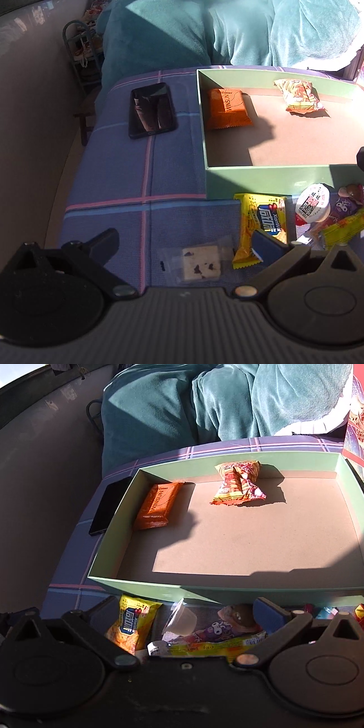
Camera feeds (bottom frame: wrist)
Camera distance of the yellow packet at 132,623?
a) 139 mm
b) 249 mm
b) 249 mm
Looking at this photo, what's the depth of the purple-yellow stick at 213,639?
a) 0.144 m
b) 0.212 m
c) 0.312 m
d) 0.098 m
b) 0.212 m
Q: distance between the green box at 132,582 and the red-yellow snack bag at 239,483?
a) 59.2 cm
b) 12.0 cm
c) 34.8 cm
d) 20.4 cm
d) 20.4 cm
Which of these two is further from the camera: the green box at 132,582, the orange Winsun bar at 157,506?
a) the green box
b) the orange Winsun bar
b) the orange Winsun bar
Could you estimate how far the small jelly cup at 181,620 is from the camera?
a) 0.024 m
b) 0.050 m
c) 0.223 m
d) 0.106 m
c) 0.223 m
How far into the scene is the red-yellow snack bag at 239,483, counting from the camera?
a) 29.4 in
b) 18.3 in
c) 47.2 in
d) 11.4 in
d) 11.4 in
